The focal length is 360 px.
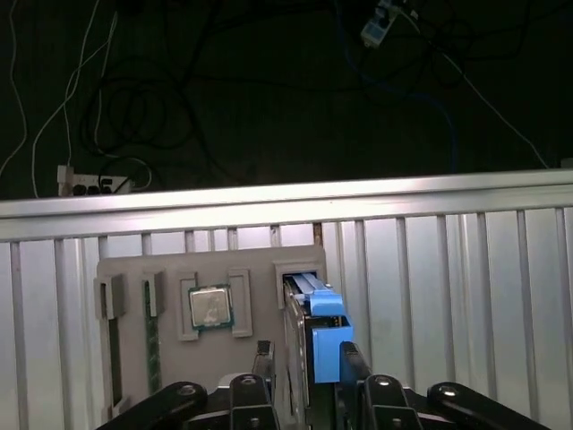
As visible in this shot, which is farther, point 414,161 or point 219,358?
point 414,161

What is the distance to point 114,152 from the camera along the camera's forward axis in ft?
3.75

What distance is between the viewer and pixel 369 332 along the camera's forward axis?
331 millimetres

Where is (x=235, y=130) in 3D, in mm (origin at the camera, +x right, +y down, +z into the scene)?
(-168, -291, 1153)

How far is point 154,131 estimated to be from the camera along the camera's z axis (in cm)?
114.7

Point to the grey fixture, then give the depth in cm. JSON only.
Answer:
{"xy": [264, 305], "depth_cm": 31.8}

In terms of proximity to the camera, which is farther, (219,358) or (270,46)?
(270,46)

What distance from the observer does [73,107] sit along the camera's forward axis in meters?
1.15

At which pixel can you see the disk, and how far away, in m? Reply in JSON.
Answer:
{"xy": [327, 327], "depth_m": 0.171}

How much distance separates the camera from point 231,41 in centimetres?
115.3

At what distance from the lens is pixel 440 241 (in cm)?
33.6

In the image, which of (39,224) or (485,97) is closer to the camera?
(39,224)

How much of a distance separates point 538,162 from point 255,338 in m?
1.29

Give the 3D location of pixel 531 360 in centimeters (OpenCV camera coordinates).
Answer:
(23.6, 13.6, 33.8)

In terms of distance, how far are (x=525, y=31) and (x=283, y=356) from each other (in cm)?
141.9

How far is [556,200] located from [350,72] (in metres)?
0.95

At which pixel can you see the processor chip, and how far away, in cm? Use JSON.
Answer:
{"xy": [210, 307], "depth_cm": 30.6}

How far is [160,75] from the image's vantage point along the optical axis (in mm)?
1151

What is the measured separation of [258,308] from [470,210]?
220mm

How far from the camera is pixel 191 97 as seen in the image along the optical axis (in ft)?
3.78
